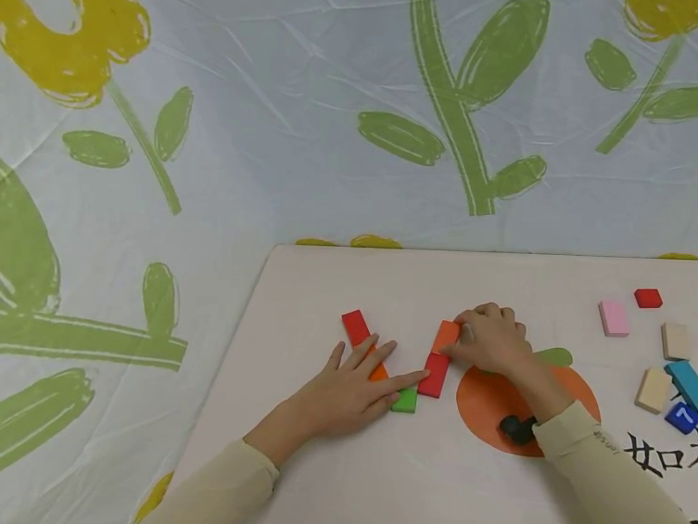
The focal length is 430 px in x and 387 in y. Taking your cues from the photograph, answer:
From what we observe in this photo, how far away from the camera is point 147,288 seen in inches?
20.38

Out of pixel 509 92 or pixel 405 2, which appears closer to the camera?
pixel 405 2

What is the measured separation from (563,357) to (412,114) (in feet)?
1.348

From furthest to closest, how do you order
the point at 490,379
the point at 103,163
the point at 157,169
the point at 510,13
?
the point at 490,379, the point at 157,169, the point at 103,163, the point at 510,13

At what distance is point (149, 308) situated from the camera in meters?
0.523

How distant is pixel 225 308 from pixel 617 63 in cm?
60.5

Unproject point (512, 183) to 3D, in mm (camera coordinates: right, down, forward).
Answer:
(225, -121, 568)

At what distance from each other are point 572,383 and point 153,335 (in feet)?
1.690

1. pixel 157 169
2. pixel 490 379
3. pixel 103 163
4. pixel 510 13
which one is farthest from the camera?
pixel 490 379

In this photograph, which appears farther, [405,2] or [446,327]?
[446,327]

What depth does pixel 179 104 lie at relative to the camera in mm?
525

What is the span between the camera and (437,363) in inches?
23.43

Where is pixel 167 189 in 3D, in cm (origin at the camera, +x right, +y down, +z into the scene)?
(-19.9, -9.1, 53.5)

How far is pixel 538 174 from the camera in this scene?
0.545 metres

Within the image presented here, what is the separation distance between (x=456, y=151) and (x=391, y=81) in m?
0.131

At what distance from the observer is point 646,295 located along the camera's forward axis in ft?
1.946

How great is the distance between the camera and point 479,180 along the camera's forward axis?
1.907 ft

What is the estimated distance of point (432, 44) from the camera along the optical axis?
44.2 cm

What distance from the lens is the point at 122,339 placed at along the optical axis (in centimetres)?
48.4

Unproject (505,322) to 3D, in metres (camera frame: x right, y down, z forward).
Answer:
(0.209, 0.091, 0.556)

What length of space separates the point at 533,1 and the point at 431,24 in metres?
0.101

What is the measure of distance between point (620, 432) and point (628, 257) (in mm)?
320

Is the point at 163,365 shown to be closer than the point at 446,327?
Yes
